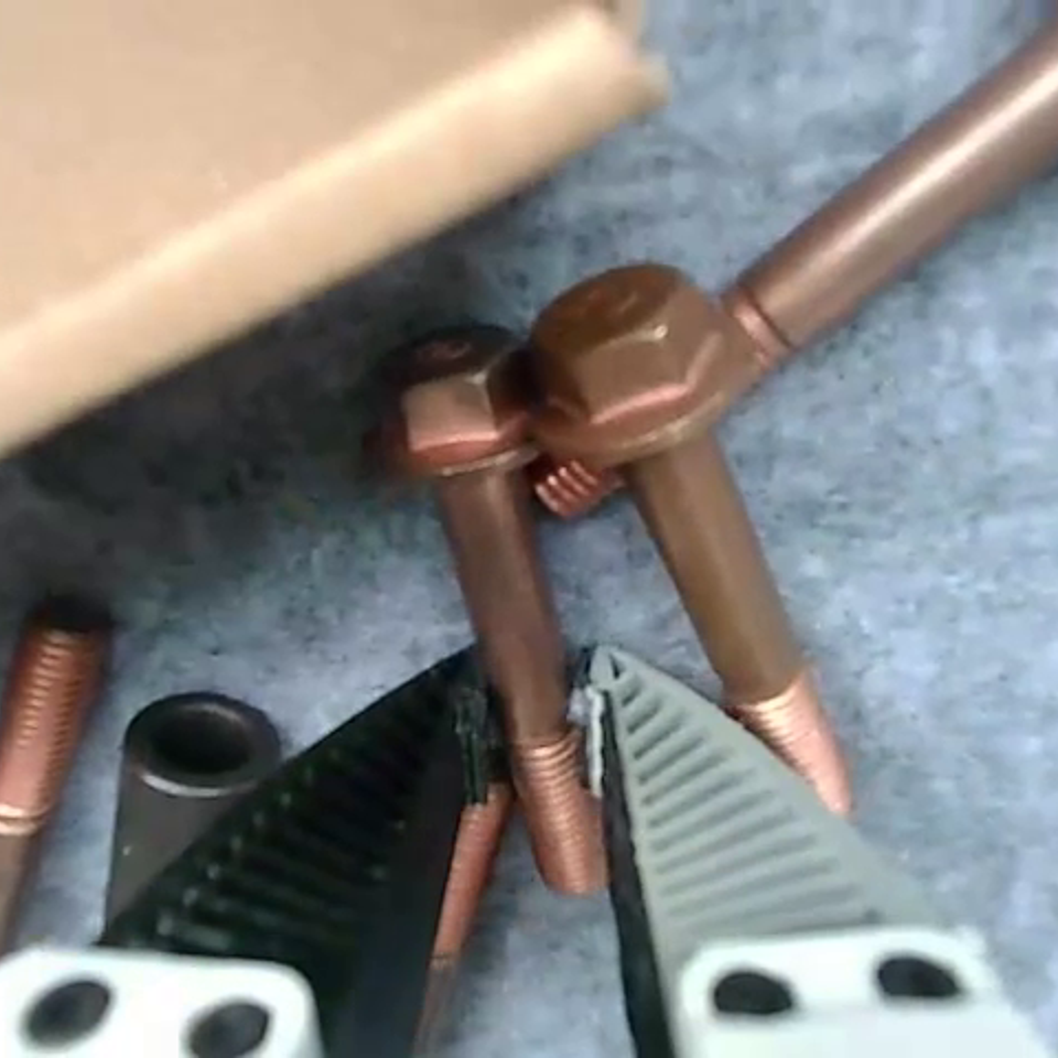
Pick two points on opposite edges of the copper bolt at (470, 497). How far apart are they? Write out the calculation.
Actual size ≈ 5.7 cm
Opposite edges: (444, 332), (518, 798)
Apparent size = √((518 - 444)² + (798 - 332)²) = 472 px
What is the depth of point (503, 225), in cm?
10.5
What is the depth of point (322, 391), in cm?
11.2
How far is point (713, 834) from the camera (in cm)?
9.4
